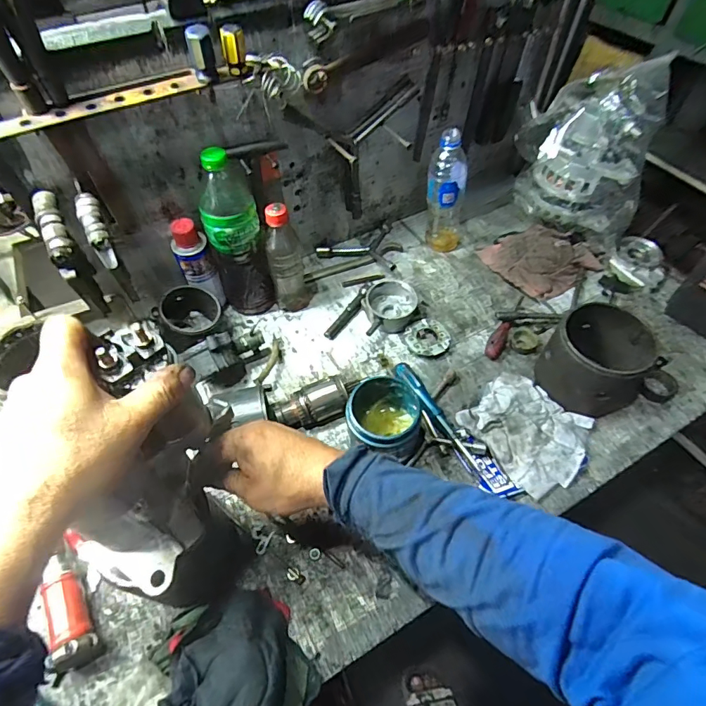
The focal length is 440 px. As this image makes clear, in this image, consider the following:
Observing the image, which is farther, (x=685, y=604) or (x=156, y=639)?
(x=156, y=639)

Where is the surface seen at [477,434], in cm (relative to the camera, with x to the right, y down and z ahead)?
(17.0, 11.1, 60.5)

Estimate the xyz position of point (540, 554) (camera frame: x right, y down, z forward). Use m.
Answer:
(0.129, 0.138, 0.304)

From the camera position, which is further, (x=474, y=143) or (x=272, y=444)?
(x=474, y=143)

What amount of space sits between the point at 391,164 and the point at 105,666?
0.803m

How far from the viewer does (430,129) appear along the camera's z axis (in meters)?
0.766

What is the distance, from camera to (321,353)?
27.62 inches

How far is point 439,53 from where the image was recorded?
63.7cm

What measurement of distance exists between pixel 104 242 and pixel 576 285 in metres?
0.723

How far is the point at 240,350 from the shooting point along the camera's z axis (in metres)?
0.656

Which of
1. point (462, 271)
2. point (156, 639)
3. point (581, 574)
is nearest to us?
point (581, 574)

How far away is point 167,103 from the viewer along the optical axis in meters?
0.521

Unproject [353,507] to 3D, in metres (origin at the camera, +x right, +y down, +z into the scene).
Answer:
(0.000, 0.127, 0.364)

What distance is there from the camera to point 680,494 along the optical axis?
138.0 cm

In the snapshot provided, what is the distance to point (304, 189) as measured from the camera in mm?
714

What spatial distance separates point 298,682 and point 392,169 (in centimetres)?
75.5

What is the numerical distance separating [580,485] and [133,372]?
21.66 inches

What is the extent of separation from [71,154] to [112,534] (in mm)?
416

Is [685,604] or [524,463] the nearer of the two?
[685,604]

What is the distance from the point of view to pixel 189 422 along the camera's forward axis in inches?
14.99

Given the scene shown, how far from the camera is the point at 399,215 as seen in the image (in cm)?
87.6

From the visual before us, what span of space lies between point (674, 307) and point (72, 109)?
89.1cm

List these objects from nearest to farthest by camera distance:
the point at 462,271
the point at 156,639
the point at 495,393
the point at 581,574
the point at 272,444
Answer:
1. the point at 581,574
2. the point at 272,444
3. the point at 156,639
4. the point at 495,393
5. the point at 462,271
